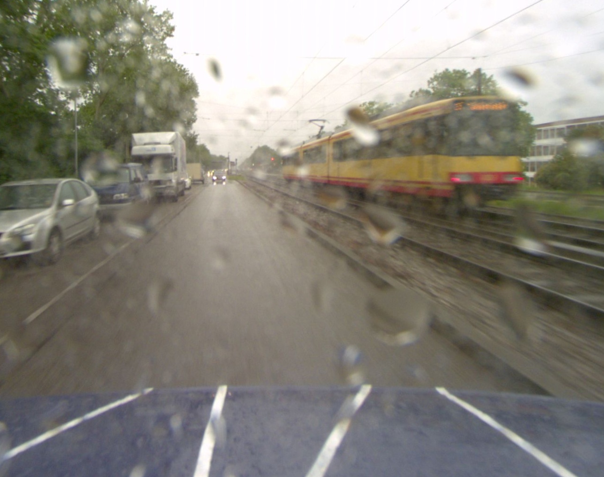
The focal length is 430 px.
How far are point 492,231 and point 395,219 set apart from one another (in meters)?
2.50

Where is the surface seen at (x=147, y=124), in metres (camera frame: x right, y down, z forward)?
(-16.41, -11.87, 41.59)

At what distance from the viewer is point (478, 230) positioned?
40.3 feet

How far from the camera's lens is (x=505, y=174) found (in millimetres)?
11748

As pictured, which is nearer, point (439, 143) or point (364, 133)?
point (439, 143)

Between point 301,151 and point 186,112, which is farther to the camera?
point 186,112

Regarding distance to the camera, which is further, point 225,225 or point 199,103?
point 199,103

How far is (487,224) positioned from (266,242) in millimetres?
7422

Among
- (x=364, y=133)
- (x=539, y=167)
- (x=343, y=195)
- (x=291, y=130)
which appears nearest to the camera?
(x=539, y=167)

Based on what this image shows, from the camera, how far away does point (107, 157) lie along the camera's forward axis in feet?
94.4

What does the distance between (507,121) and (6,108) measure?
16422mm

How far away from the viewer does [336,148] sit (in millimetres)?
24255

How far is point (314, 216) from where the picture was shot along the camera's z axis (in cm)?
1466

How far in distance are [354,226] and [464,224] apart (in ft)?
10.5

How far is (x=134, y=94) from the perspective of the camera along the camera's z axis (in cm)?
3677

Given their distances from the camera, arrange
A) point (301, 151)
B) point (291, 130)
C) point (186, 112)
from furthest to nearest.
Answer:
point (186, 112) → point (291, 130) → point (301, 151)

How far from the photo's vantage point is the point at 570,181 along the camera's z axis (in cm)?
3768

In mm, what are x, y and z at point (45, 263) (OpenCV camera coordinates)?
(-4253, 440, 6515)

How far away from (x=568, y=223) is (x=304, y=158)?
2270 cm

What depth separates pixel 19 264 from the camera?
19.9 feet

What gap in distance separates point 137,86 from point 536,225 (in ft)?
131

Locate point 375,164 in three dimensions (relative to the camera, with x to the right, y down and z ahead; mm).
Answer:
(2839, -3073, 17983)

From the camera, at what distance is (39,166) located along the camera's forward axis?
18191mm
